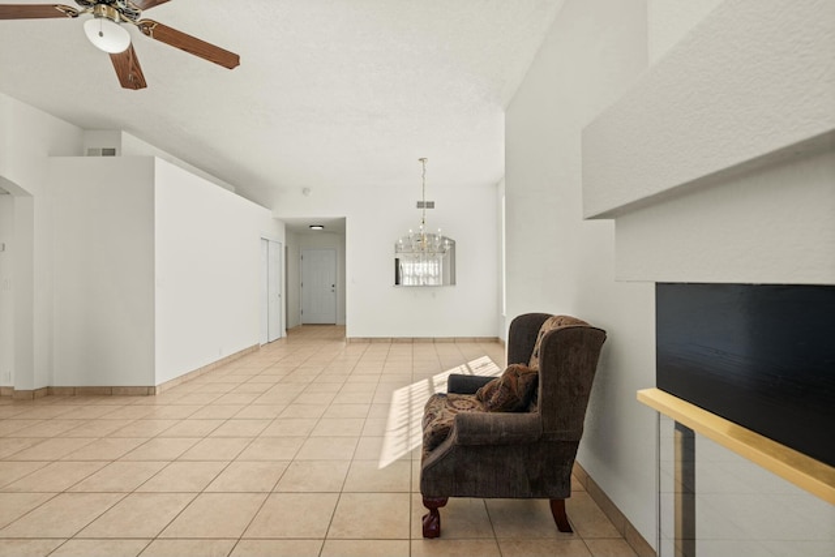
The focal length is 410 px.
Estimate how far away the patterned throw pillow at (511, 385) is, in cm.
212.9
